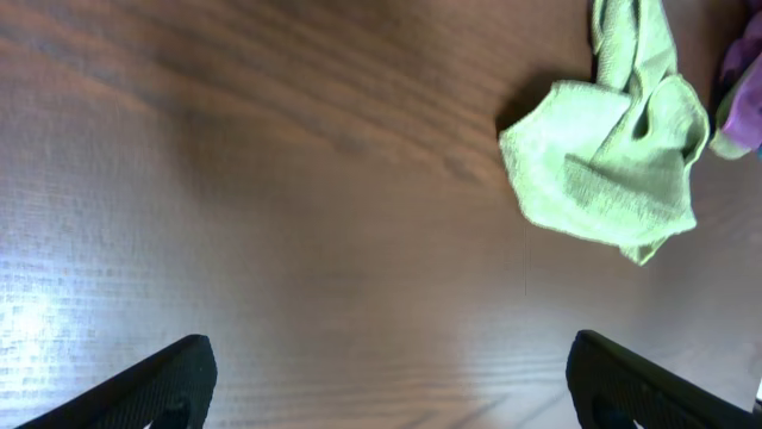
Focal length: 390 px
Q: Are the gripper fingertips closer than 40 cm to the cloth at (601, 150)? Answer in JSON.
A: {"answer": true}
